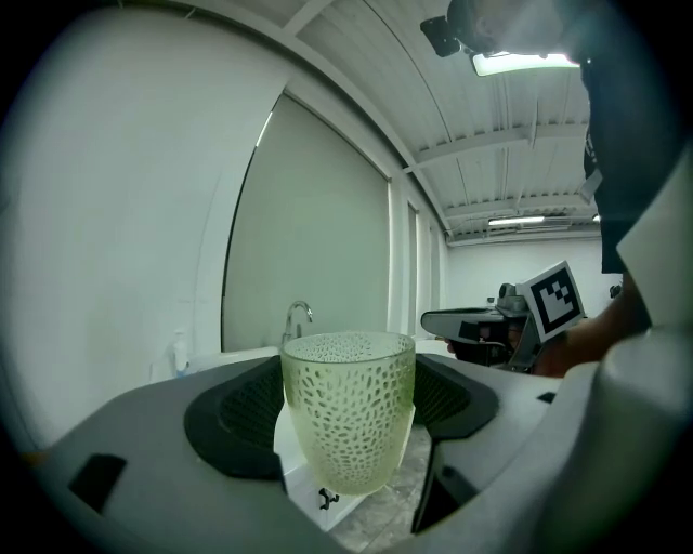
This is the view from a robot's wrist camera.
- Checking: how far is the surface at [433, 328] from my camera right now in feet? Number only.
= 0.6
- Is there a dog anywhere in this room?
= No, there's no dog in view.
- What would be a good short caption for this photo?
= Gripper holding a patterned translucent cup
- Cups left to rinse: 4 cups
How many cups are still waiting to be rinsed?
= 4 cups
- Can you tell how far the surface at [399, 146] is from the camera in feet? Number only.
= 4.8
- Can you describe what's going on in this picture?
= A fisheye view shows a gripper with dark pads holding a pale green, translucent cup with a speckled pattern. Behind it are a curved metal faucet, white walls and a pale panel or blind. On the right, a person in dark clothing is near another device bearing a black-and-white square marker.
